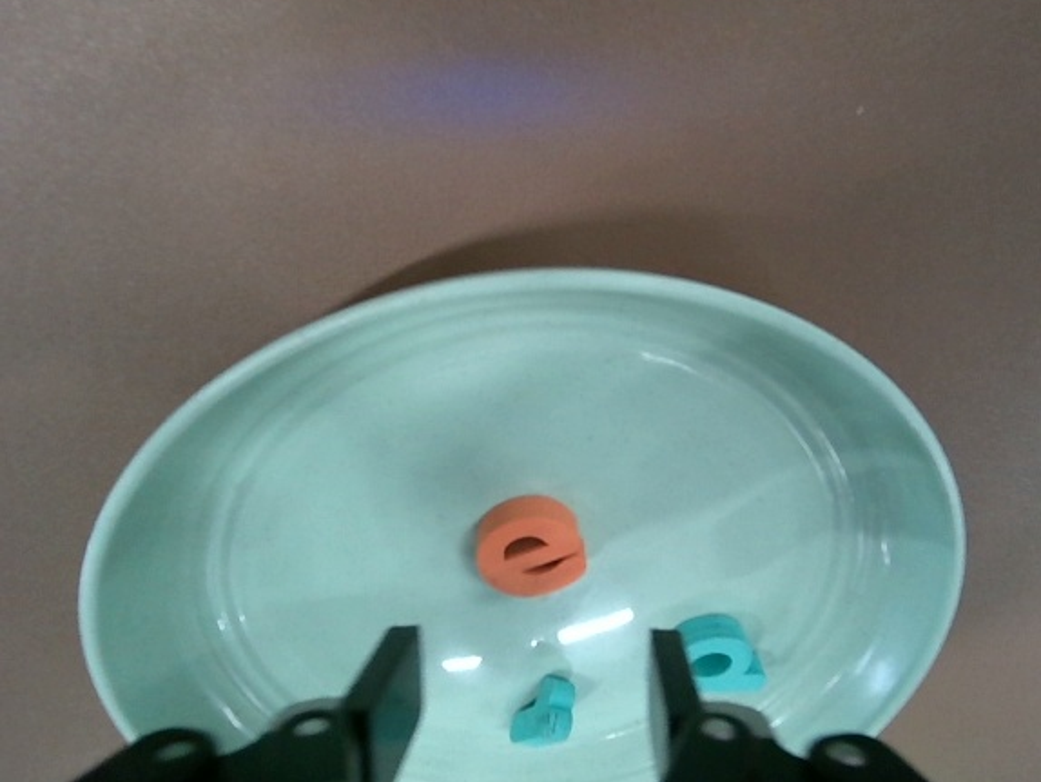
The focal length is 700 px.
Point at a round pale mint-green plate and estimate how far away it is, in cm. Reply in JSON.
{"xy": [871, 447], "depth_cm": 15.4}
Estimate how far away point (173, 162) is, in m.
0.121
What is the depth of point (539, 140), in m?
0.125
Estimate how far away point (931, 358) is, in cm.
15.9
